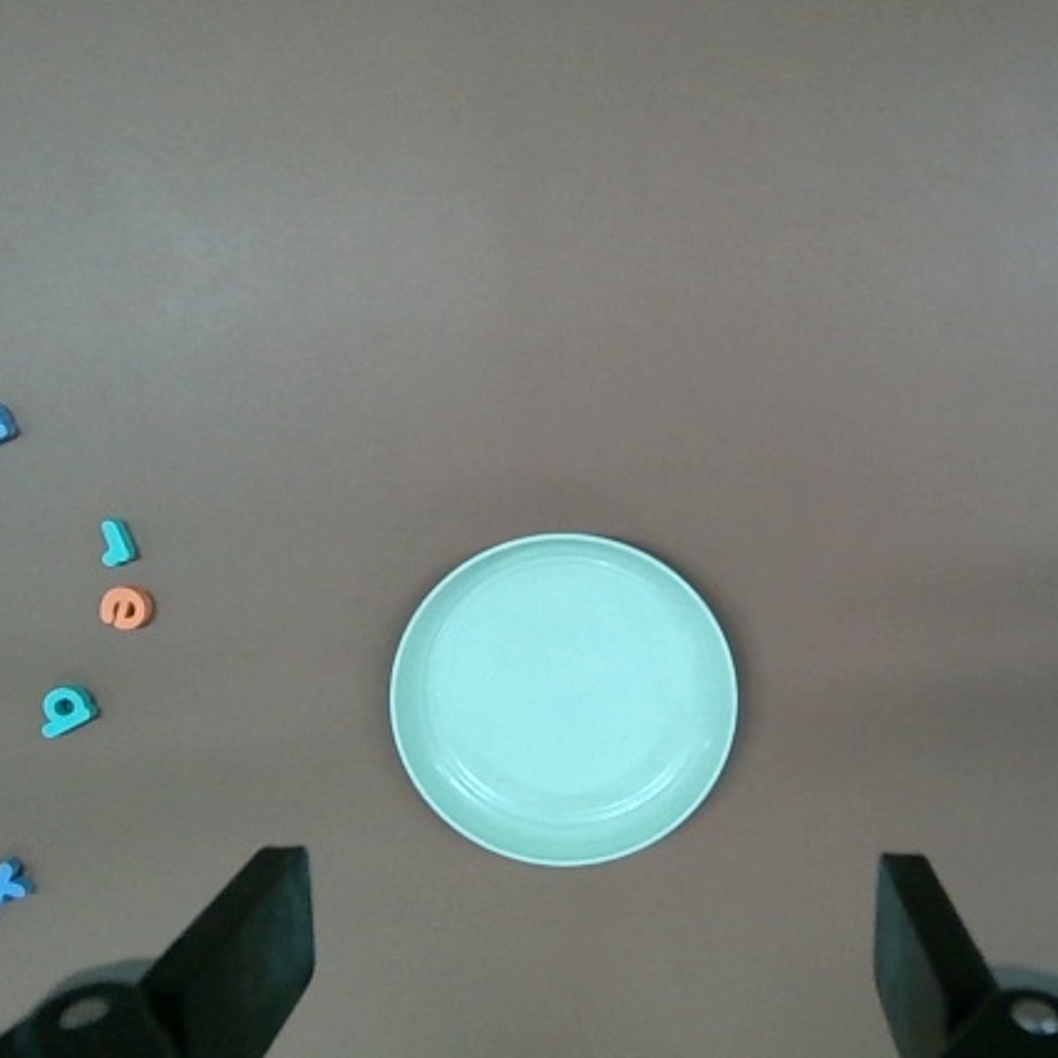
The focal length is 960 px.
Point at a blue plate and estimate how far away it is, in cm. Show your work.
Location: (565, 684)
Endpoints: (391, 700), (736, 700)
Span in the image = 736 - 391 = 345 px
Real span ≈ 19.8 cm
Depth = focal length * real span / span in the image = 960 * 19.8 / 345 = 55.1 cm
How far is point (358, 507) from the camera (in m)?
0.56
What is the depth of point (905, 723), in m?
0.58
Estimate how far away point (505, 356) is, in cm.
54.5
